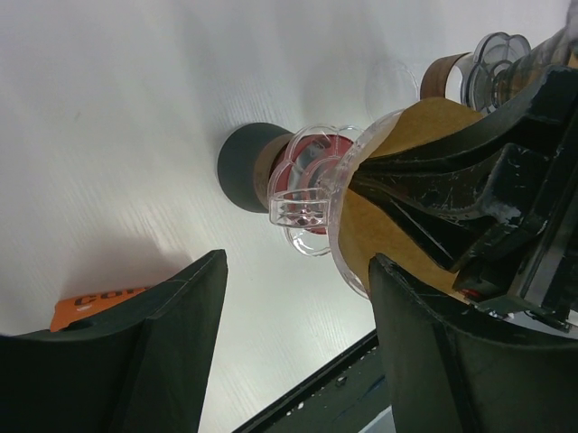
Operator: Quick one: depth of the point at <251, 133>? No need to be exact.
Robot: Estimated at 32 centimetres.
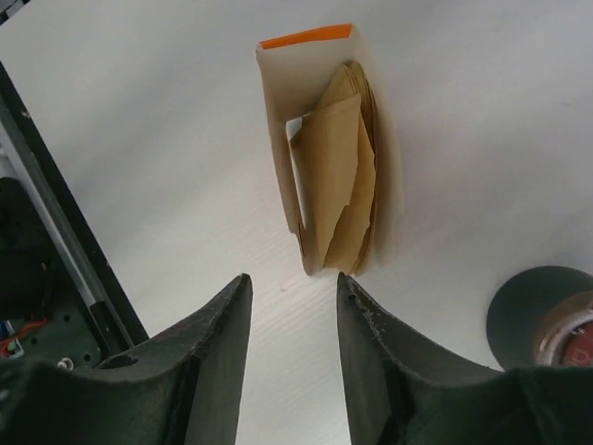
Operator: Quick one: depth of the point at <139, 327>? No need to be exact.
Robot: Estimated at 35 centimetres.
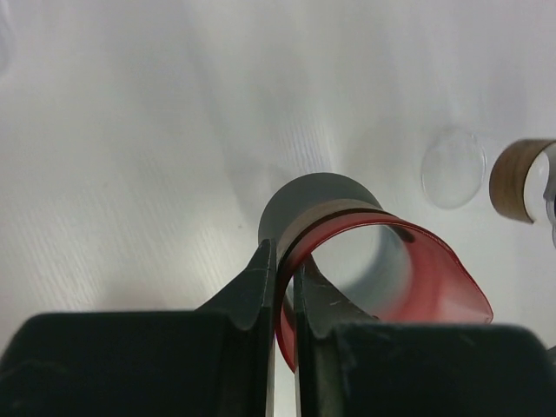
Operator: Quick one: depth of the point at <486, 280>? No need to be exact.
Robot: Estimated at 40 centimetres.
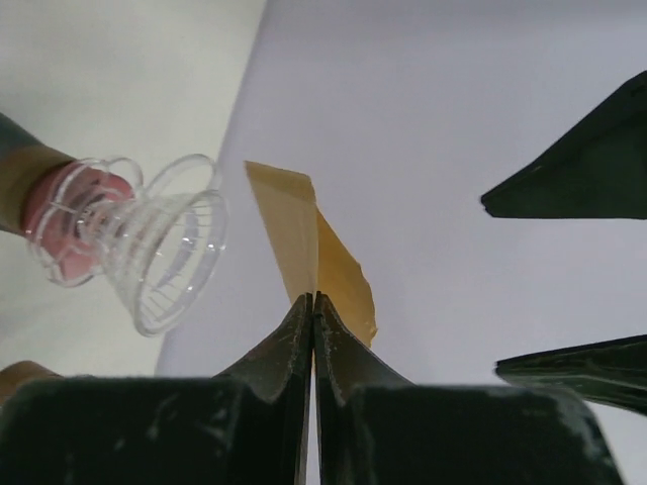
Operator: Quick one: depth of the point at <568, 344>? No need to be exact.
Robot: Estimated at 63 centimetres.
